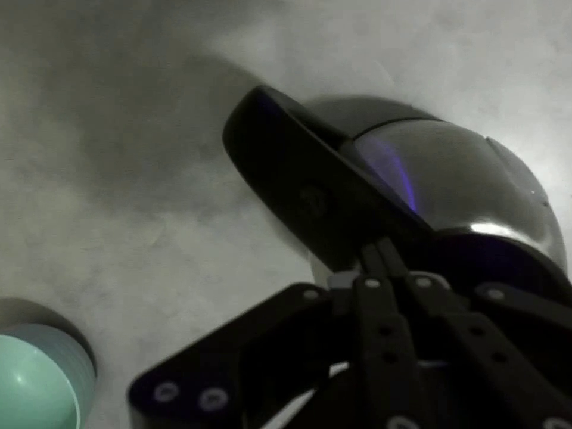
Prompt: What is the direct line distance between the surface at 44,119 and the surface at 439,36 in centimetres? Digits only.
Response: 37.4

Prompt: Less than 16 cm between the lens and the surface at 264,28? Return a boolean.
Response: False

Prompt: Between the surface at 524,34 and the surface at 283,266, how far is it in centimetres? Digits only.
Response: 28.6

